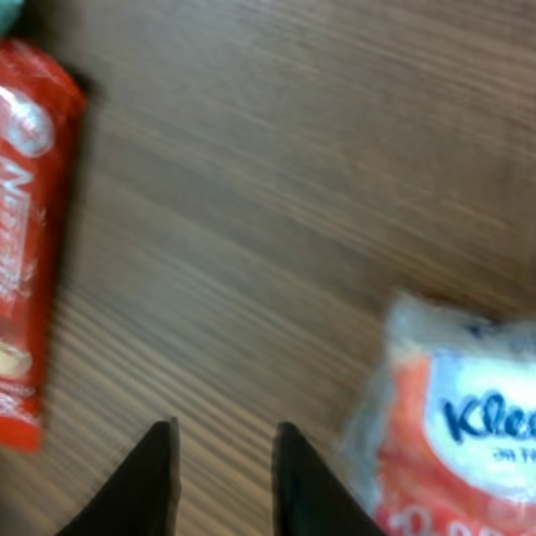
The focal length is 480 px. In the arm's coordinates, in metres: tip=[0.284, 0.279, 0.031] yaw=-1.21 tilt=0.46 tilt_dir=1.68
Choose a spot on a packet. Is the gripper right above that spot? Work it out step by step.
Packet: pixel (524, 431)
Spot straight below the gripper: (294, 348)
Gap right in the image ≈ 0.051 m
Gap up in the image ≈ 0.010 m, after correcting for the viewing angle (in raw pixels, the point is below the landing spot)
Image right, in the arm's axes = (cos(yaw), sin(yaw)) = (cos(-1.21), sin(-1.21)) = (0.353, -0.936)
Image up, in the arm's axes = (-sin(yaw), cos(yaw)) = (0.936, 0.353)
Move = gap right * image right + gap up * image up = 0.051 * (0.353, -0.936) + 0.010 * (0.936, 0.353) = (0.027, -0.044) m
Goal = tip + move = (0.284, 0.279) + (0.027, -0.044) = (0.311, 0.235) m
Distance to move = sqrt(0.027^2 + (-0.044)^2) = 0.052 m
Lined up (within 0.02 m)? 0.052 >= 0.02, so no
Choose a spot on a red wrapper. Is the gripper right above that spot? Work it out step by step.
Red wrapper: pixel (29, 97)
Spot straight below the gripper: (294, 348)
Gap right in the image ≈ -0.076 m
Gap up in the image ≈ 0.065 m
Image right, in the arm's axes = (cos(yaw), sin(yaw)) = (cos(-1.21), sin(-1.21)) = (0.353, -0.936)
Image up, in the arm's axes = (-sin(yaw), cos(yaw)) = (0.936, 0.353)
Move = gap right * image right + gap up * image up = -0.076 * (0.353, -0.936) + 0.065 * (0.936, 0.353) = (0.034, 0.094) m
Goal = tip + move = (0.284, 0.279) + (0.034, 0.094) = (0.318, 0.373) m
Distance to move = sqrt(0.034^2 + 0.094^2) = 0.100 m
Lined up (within 0.02 m)? 0.100 >= 0.02, so no
